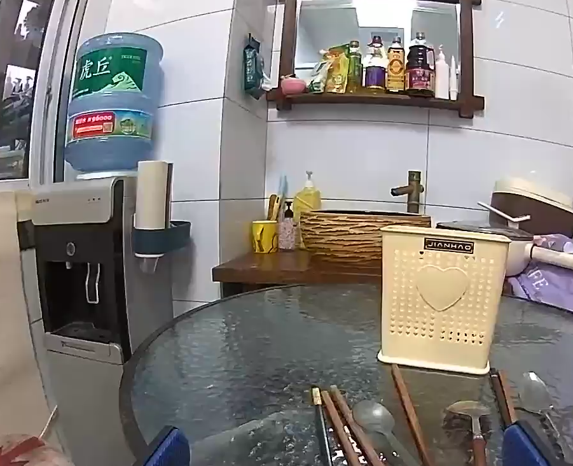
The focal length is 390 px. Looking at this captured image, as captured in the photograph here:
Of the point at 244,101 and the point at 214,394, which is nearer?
the point at 214,394

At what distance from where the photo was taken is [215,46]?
1.085 m

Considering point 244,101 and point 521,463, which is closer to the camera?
point 521,463

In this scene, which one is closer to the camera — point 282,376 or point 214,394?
point 214,394

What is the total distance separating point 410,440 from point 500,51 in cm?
149.6

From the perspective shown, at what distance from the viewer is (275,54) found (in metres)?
1.442

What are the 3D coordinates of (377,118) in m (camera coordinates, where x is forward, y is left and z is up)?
(1.384, -0.319, 0.433)

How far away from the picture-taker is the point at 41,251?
0.950 metres

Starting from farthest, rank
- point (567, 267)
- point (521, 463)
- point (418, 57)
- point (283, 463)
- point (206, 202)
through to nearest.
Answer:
1. point (418, 57)
2. point (206, 202)
3. point (567, 267)
4. point (283, 463)
5. point (521, 463)

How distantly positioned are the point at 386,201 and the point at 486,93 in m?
0.576

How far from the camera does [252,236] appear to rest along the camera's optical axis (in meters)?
1.350

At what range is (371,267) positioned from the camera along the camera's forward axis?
101.7cm

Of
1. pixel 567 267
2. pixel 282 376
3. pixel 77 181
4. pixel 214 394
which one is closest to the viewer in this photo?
pixel 214 394

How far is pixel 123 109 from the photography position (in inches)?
37.38

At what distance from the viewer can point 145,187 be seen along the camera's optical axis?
0.920 m

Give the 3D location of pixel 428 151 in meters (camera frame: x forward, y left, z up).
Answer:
(1.346, -0.502, 0.312)

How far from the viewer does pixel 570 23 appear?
1.138 meters

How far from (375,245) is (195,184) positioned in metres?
0.546

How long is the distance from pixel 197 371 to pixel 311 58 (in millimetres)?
1339

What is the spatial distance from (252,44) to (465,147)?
2.720ft

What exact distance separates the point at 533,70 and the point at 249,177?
1.156 metres

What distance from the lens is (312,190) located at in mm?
1399

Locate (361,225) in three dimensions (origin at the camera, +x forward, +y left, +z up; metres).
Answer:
(0.990, -0.190, 0.020)
